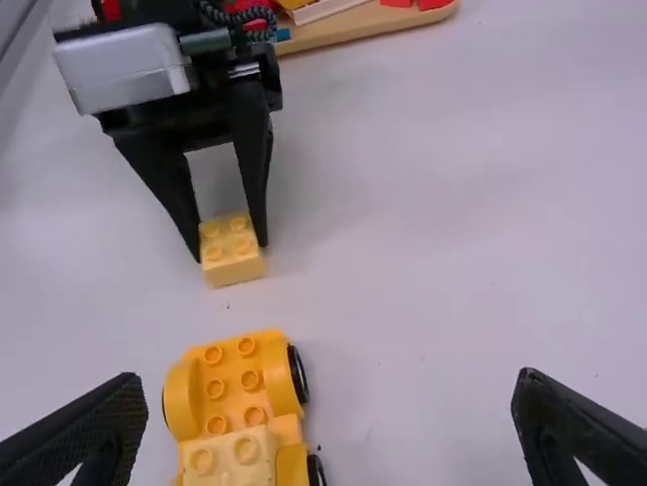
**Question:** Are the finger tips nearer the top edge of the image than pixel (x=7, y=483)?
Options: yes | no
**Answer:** yes

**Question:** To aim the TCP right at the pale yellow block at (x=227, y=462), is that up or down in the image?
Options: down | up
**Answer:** down

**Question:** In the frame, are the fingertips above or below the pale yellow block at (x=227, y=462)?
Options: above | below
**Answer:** above

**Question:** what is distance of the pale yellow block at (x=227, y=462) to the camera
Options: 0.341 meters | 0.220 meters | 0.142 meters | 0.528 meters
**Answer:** 0.142 meters

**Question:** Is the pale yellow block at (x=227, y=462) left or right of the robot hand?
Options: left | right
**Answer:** left

